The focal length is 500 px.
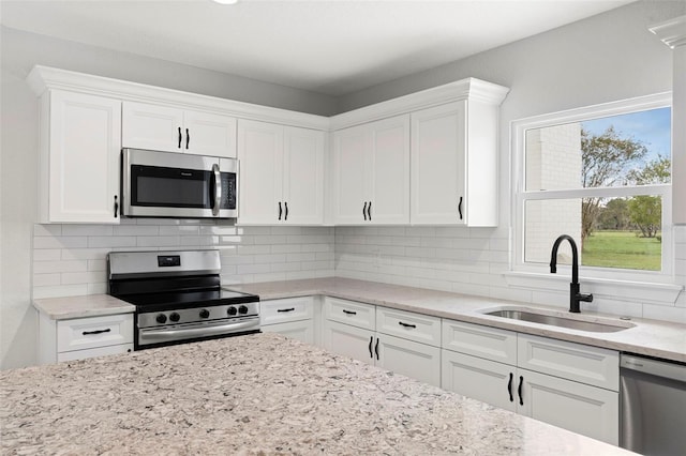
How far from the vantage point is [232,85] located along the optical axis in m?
4.17

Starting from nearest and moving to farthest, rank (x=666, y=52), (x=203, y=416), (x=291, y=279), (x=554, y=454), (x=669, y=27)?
(x=554, y=454), (x=203, y=416), (x=669, y=27), (x=666, y=52), (x=291, y=279)

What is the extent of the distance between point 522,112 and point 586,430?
197cm

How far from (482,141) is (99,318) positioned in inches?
103

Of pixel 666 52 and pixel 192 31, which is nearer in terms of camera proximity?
pixel 666 52

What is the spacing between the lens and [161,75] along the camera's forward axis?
380 centimetres

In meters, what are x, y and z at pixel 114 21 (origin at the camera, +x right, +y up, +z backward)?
(-1.40, 1.26, -3.09)

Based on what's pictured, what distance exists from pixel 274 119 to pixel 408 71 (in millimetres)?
1128

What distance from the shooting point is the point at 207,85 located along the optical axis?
4027 mm

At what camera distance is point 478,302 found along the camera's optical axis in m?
3.24

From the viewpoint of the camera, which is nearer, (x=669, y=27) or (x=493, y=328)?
(x=669, y=27)

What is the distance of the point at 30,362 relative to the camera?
10.7 feet

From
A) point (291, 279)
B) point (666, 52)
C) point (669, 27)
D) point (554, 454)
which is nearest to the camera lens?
point (554, 454)

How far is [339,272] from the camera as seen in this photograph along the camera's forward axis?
4.79 m

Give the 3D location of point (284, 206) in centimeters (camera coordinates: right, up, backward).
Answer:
(-47, 18, -405)

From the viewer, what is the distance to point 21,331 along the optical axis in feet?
10.7

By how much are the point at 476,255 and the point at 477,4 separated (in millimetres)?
1642

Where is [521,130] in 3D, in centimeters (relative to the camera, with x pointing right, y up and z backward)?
(119, 65, -336)

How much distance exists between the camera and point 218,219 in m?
3.82

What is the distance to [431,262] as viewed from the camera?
3885mm

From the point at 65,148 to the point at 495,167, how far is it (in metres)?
2.76

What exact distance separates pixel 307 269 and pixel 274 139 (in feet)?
4.19
